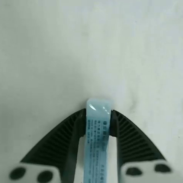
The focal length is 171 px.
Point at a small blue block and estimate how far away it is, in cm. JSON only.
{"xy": [98, 133], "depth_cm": 13.2}
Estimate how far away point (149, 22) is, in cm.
13.6
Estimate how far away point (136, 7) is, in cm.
13.3
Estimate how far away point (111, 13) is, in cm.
13.4
